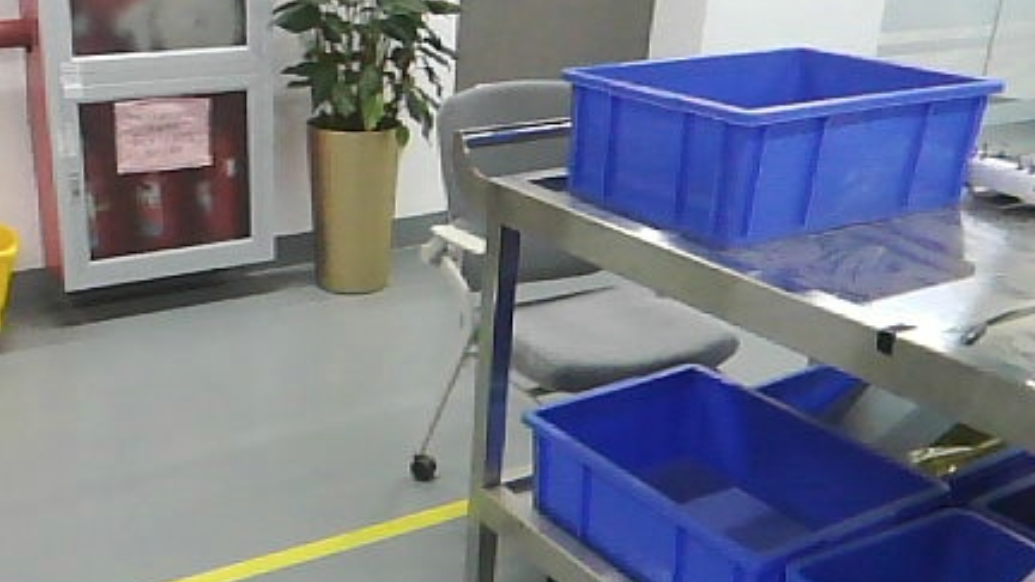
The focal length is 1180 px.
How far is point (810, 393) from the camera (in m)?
1.919
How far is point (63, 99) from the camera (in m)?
3.261
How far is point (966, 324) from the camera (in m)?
1.265
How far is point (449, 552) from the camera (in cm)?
252.0
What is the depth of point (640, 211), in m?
1.569
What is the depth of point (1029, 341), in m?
1.198
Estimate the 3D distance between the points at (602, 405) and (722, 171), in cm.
49.0
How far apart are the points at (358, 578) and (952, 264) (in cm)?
123.2
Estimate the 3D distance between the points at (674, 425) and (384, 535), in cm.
73.6
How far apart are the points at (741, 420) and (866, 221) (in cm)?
40.1
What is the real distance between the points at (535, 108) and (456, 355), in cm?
59.7
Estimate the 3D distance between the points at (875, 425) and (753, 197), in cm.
62.8
